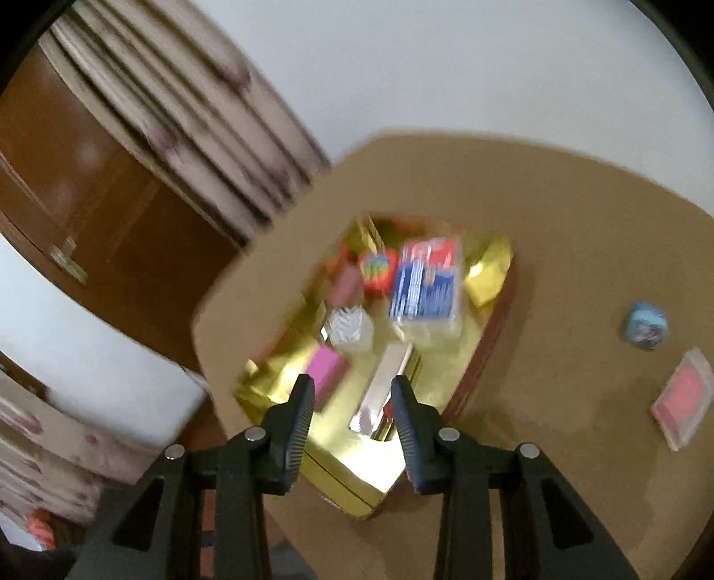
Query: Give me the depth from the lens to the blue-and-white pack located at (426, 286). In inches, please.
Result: 8.9
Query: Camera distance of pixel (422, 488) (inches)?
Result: 2.4
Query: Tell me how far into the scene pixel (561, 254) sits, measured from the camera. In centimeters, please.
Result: 20.8
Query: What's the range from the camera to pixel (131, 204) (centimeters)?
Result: 60.8
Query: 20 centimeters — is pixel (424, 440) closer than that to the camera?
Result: yep
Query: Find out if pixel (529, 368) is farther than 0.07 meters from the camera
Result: yep
